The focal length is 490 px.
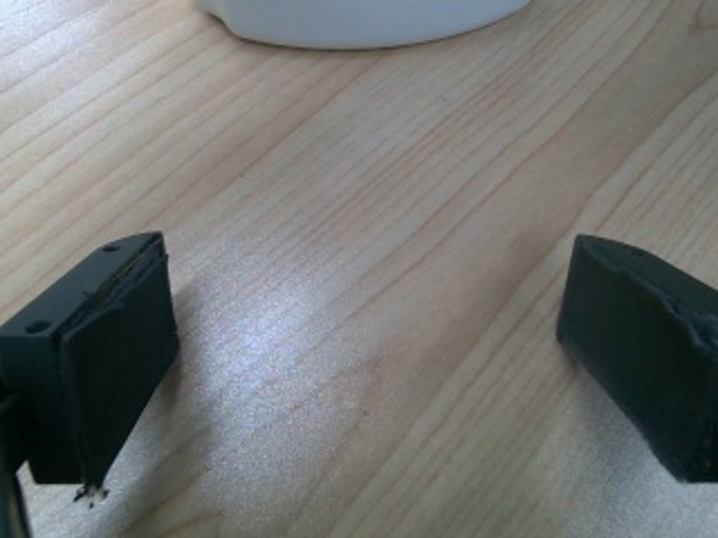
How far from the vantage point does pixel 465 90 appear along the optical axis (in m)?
0.133

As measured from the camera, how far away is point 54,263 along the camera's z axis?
0.343 feet

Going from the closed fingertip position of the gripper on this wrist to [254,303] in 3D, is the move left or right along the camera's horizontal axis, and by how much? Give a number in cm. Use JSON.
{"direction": "left", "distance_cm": 2.7}

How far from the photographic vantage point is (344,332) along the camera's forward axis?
0.103 meters

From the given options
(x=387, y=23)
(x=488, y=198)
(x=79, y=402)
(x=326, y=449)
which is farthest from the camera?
(x=387, y=23)

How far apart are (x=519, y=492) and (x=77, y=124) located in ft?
0.432

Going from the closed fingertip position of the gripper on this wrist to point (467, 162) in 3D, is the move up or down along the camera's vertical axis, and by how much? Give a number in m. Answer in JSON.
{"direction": "up", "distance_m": 0.029}

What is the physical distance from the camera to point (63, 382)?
6.0 centimetres

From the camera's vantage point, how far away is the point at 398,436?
95 mm

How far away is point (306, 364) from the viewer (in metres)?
0.099

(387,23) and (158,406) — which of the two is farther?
(387,23)

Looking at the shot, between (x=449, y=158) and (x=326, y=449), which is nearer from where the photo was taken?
(x=326, y=449)

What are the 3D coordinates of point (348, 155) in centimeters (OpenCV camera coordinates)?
(-0.3, -2.8, 12.2)

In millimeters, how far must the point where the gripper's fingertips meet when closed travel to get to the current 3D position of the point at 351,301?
10

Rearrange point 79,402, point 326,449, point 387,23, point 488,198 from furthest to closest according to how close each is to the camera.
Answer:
point 387,23
point 488,198
point 326,449
point 79,402

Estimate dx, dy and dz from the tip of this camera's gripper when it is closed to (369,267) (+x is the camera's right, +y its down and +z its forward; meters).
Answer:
(-0.003, -0.002, -0.003)

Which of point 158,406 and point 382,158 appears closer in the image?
point 158,406

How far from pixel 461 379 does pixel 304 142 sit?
68 mm

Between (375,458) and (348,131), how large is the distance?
0.258 feet

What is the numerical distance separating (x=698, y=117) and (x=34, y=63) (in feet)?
0.590

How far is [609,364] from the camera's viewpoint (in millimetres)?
82

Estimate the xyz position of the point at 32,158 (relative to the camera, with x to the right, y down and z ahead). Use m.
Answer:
(-0.080, -0.027, 0.115)

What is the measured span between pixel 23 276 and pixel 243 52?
8.1cm

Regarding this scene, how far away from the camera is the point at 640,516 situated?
0.092 metres

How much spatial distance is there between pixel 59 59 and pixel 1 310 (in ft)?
0.240

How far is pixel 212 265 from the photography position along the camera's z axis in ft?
0.351

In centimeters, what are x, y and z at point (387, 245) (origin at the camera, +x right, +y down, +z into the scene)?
(0.6, -0.5, 11.2)
